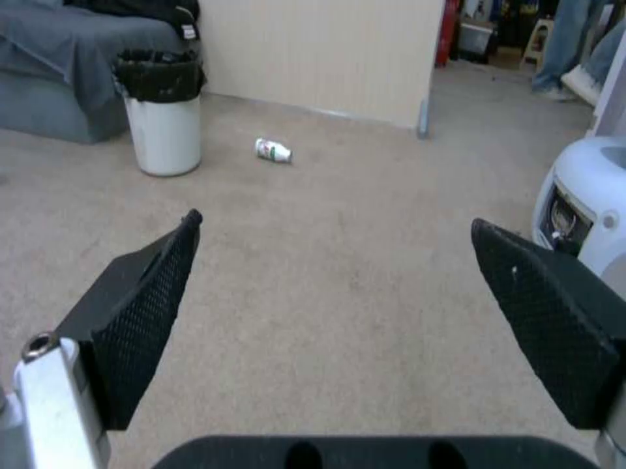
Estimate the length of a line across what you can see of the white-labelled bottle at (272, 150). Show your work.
Real size: about 14.4 cm
Endpoints: (254, 146), (292, 156)
Apparent size = sqrt((292 - 254)^2 + (156 - 146)^2) = 39 px
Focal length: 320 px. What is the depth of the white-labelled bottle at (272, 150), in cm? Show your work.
Distance = focal length * real size / apparent size = 320 * 14.4 / 39 = 118.2 cm
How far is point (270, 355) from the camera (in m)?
0.552
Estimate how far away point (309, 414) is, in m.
0.481
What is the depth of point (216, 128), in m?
1.381
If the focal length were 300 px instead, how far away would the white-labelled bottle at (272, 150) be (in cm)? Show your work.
Distance = focal length * real size / apparent size = 300 * 14.4 / 39 = 110.8 cm
